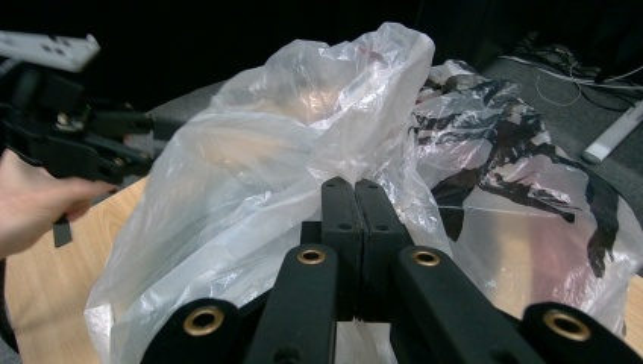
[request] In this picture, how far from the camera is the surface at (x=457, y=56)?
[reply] About 150.1 centimeters.
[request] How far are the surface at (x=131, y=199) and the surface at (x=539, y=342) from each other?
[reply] approx 54.8 centimeters
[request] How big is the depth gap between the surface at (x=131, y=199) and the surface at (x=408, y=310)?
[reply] The surface at (x=131, y=199) sits 42.8 centimeters further back.
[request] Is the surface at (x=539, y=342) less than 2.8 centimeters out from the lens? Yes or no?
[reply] No
